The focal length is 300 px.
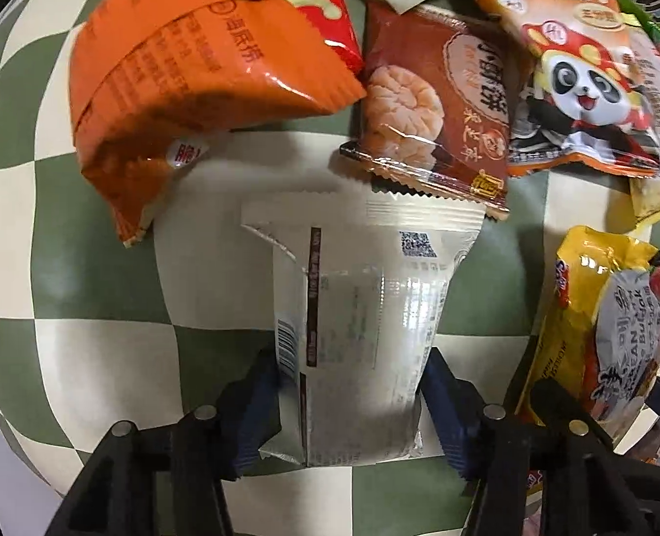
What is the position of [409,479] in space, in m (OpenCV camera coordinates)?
(0.038, 0.104, 0.118)

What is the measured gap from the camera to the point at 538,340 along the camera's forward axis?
111 millimetres

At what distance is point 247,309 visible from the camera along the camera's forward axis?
4.10 inches

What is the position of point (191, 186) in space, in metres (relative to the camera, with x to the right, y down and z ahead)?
(-0.049, -0.029, 0.096)

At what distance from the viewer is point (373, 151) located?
91 millimetres

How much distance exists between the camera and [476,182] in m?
0.09

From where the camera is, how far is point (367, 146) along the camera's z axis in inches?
3.58

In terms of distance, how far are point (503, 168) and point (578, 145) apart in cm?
3.6

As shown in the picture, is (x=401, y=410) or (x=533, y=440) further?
(x=401, y=410)

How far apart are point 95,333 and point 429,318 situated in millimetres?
128

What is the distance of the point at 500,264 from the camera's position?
0.10 metres

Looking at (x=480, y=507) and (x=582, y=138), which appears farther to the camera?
(x=582, y=138)

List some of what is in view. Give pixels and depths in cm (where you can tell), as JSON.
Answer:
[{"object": "noodle packet", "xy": [612, 324]}, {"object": "white snack packet", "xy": [361, 319], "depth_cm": 7.9}, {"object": "panda packet", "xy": [587, 78]}, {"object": "orange bag", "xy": [187, 73]}, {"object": "brown rice-cracker packet", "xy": [439, 98], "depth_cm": 8.9}]

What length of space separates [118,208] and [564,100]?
0.532ft

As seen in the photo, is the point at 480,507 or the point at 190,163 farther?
the point at 190,163

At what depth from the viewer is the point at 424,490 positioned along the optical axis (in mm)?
119

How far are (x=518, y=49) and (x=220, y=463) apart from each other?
164 millimetres

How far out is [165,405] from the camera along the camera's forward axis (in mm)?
103
